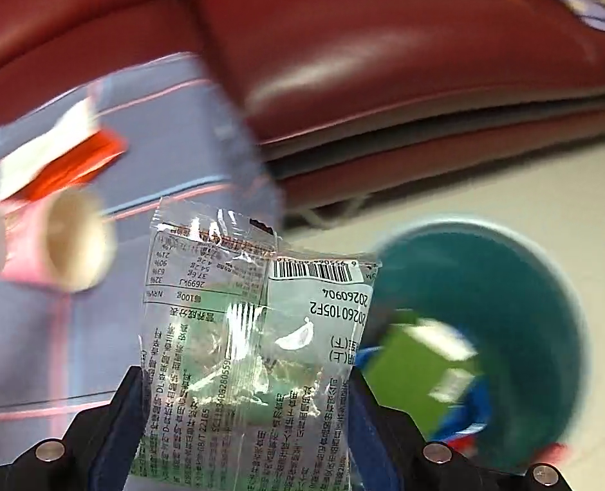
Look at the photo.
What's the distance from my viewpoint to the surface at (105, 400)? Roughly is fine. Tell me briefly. I'd say 0.21 m.
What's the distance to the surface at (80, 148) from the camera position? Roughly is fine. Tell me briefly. Around 0.32 m.
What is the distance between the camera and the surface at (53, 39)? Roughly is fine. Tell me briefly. Depth: 0.72 m.
